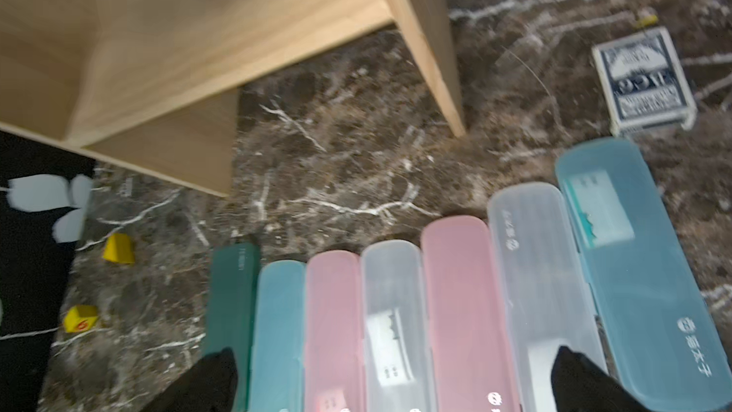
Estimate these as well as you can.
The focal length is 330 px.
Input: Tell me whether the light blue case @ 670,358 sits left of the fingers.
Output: no
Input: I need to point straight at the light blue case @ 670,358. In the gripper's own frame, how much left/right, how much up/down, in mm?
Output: Move 224mm to the right and 150mm down.
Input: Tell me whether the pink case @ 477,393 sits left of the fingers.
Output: no
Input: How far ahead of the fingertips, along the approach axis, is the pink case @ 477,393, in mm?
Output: 132mm along the approach axis.
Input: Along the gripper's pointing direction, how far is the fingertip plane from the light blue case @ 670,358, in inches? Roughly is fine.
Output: 5in ahead.
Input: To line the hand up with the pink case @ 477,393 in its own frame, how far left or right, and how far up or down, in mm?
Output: It's 82mm to the right and 220mm down.
